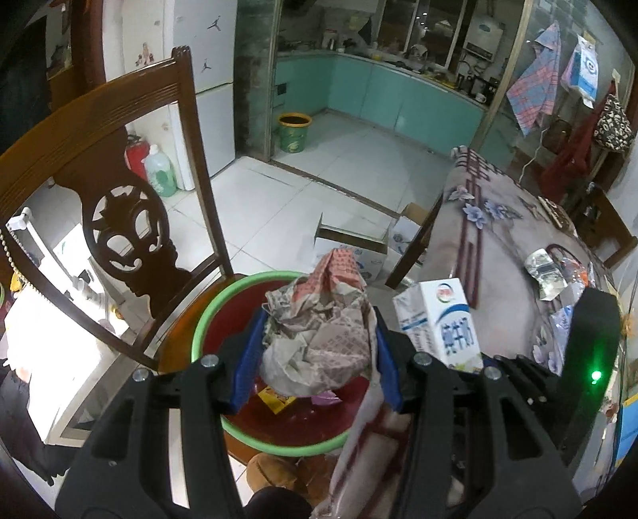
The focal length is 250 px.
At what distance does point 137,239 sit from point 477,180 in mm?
729

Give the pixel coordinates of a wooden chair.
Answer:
[120,132]

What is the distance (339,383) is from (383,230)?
138.0 centimetres

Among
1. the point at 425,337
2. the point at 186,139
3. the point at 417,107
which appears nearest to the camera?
the point at 425,337

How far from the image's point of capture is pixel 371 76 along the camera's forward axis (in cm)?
204.1

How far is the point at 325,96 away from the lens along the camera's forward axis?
2.361 m

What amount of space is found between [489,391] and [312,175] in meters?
1.704

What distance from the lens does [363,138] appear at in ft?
7.197

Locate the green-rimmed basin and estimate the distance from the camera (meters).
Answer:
(207, 319), 0.276 meters

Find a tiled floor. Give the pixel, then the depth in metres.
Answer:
(298,191), 1.530 metres

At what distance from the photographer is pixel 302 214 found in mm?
1397

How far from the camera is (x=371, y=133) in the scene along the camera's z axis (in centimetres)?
230.1

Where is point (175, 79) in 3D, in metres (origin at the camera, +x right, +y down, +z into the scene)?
(-0.228, -0.274, 0.271)

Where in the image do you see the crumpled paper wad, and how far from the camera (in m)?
[319, 331], 0.103 m

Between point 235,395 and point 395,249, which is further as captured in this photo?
point 395,249

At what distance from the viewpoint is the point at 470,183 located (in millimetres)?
464

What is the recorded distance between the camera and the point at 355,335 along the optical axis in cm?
10.1

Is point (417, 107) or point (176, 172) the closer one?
point (176, 172)

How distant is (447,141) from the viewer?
6.978 feet

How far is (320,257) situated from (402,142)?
6.132 ft

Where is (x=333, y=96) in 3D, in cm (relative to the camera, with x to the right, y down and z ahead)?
(17.7, -176.6, 240.6)
